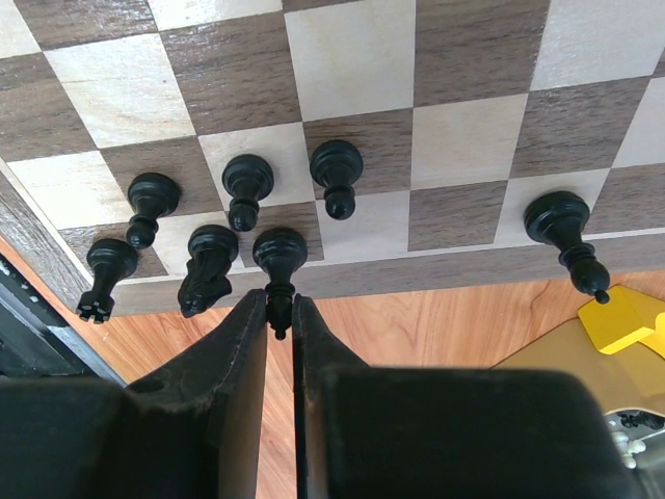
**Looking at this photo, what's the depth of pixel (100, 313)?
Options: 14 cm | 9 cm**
14 cm

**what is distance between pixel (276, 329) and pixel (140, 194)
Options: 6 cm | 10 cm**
6 cm

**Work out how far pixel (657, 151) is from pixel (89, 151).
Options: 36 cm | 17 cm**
17 cm

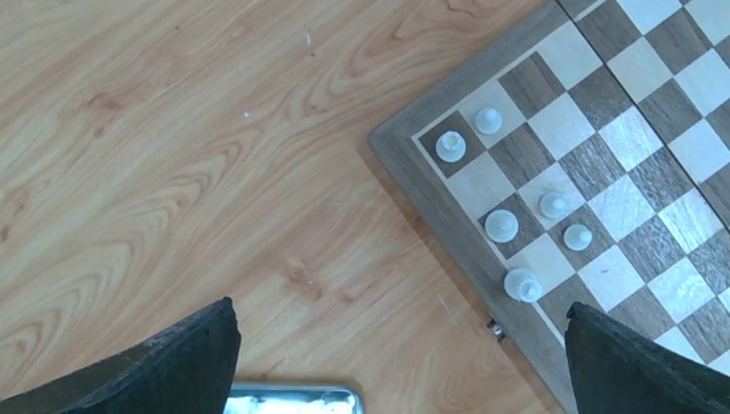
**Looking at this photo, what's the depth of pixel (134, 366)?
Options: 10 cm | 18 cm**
10 cm

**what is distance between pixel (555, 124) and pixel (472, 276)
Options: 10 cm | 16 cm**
10 cm

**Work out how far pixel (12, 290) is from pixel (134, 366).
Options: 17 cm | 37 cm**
37 cm

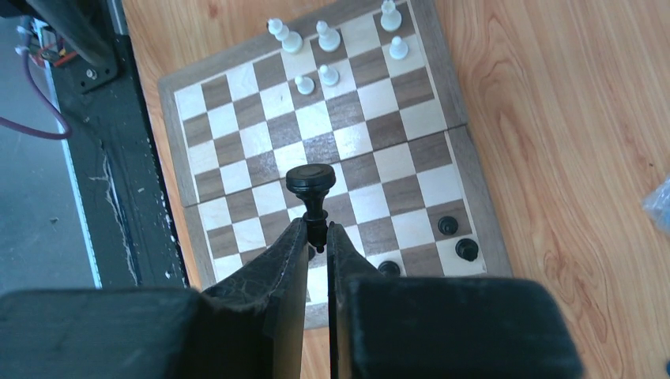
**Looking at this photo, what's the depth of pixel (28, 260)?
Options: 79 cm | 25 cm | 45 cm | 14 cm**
45 cm

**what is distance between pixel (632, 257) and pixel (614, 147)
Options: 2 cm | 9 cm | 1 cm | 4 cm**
9 cm

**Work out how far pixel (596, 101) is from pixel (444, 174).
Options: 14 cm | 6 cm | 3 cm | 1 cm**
14 cm

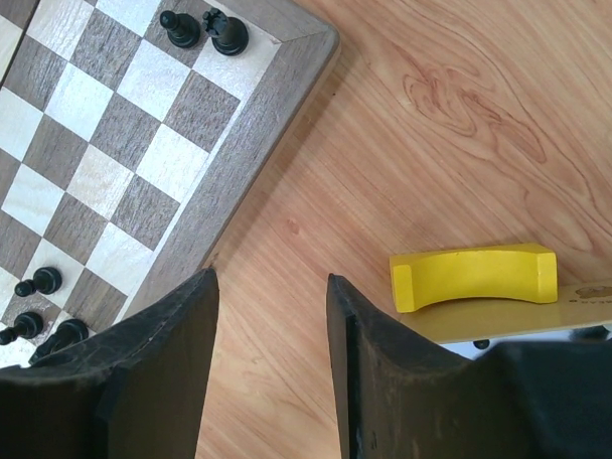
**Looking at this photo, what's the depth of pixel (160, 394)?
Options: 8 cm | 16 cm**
8 cm

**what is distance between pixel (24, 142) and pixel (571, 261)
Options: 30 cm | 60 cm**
30 cm

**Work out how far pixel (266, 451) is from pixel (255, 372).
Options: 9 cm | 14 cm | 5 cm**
5 cm

